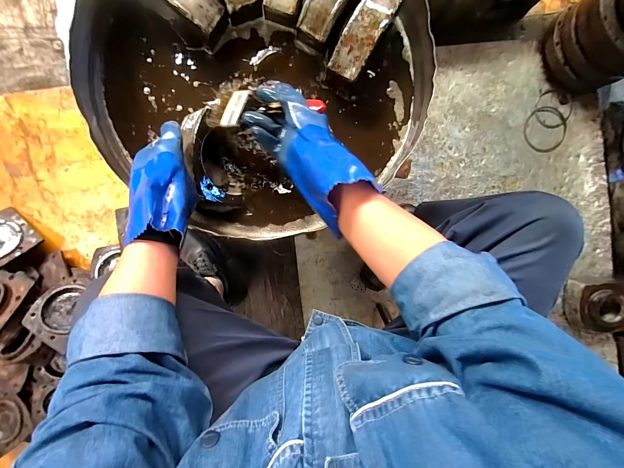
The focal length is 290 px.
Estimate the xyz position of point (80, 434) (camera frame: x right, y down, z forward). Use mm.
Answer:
(-187, 163, 232)

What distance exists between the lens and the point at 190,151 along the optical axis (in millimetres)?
473

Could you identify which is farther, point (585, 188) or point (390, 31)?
point (585, 188)

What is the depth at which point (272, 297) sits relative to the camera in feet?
2.873

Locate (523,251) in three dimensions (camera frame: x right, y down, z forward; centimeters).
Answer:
(29.9, 2.5, 40.4)

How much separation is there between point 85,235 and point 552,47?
1.549m

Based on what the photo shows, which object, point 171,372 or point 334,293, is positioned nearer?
point 171,372

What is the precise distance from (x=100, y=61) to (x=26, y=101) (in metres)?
0.609

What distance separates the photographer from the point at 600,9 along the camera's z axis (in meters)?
0.758

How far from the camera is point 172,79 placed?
0.535 metres

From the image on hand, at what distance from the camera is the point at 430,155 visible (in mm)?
900

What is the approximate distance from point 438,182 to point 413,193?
10.0 cm

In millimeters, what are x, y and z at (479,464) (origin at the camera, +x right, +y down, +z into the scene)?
(96, 132, 163)

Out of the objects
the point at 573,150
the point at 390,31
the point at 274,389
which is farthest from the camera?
the point at 573,150

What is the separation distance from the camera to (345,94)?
1.848 feet

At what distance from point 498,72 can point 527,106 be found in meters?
0.144

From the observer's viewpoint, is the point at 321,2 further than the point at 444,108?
No

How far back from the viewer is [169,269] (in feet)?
1.188

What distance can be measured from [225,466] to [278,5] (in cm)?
63.7

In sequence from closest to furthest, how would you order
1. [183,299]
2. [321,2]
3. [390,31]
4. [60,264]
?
[183,299] → [321,2] → [390,31] → [60,264]

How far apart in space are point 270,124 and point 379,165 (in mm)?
245

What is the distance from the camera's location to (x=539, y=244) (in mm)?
393

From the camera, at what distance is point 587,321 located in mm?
876
